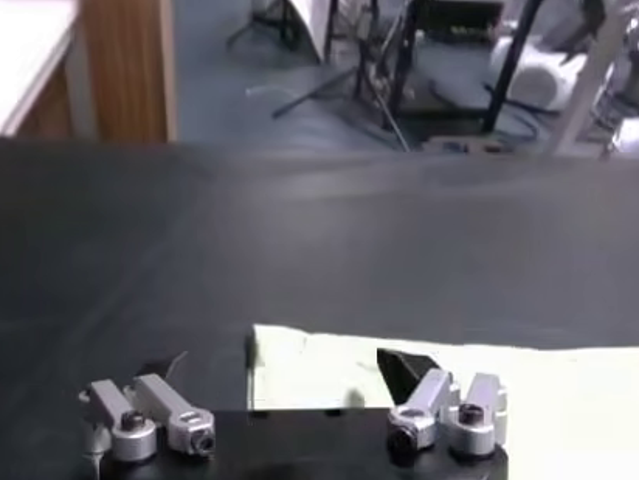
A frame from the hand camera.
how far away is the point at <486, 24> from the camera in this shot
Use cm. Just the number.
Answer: 367.5
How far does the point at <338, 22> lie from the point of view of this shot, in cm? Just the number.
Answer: 317.0
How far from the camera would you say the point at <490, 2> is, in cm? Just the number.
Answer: 357.0
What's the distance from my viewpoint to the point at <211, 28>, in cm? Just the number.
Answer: 322.1
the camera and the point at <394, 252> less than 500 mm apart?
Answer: Yep
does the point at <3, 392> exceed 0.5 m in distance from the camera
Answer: Nope
